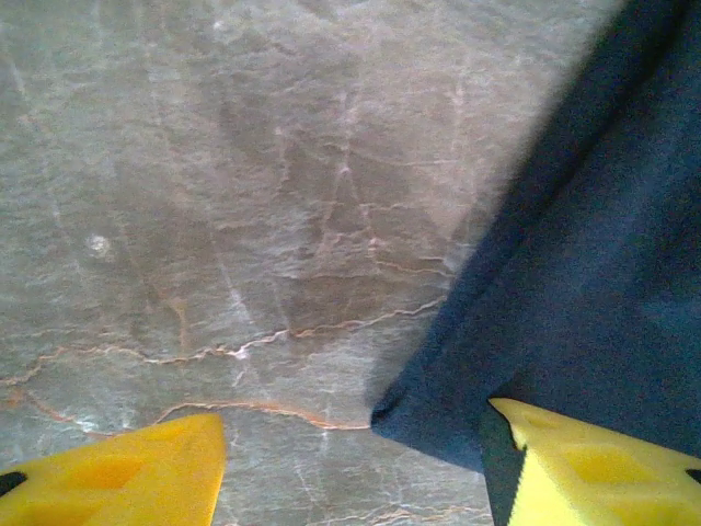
Depth reading at the surface at (x=393, y=105)? Reply in plain English.
Answer:
The surface at (x=393, y=105) has a depth from the camera of 3.3 inches.
Is the surface at (x=454, y=406) more in the foreground than the surface at (x=176, y=424)? Return a boolean.
Answer:
False
Along the viewing direction, how far away is the surface at (x=694, y=283)? Reply in plain English.
Answer:
By my estimate, the surface at (x=694, y=283) is 3.9 inches from the camera.
At what distance from the camera does the surface at (x=140, y=163) appear? Reply in plain English.
Answer:
The range from the camera to the surface at (x=140, y=163) is 3.2 inches.
Estimate the camera's range to the surface at (x=615, y=254). Reply in plain English.
Answer:
The depth of the surface at (x=615, y=254) is 3.8 inches.
